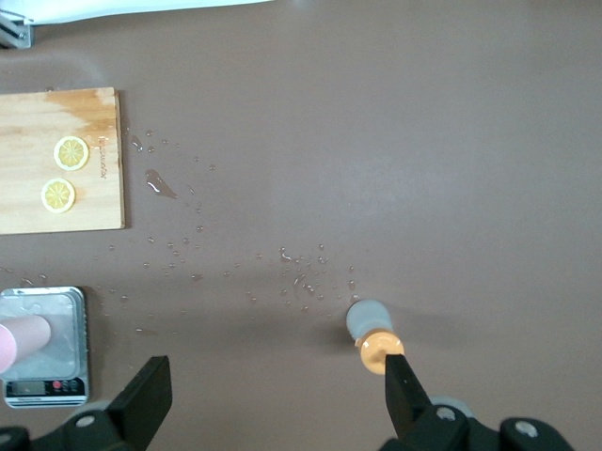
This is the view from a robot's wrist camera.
**Question:** closest to cam between pixel (373, 367) and pixel (76, 345)?
**Answer:** Pixel (373, 367)

**Question:** Camera-to-pixel (506, 314) range? A rough figure will do.
**Answer:** 23 inches

**Question:** Estimate the camera's range to pixel (494, 227). A rough figure will do.
**Answer:** 23 inches

**Question:** Tell me the distance between the camera and pixel (379, 153). A rough figure will do.
**Answer:** 24 inches

**Question:** Tell me the distance from the viewpoint to pixel (337, 329). A rough figure will do.
**Answer:** 24 inches

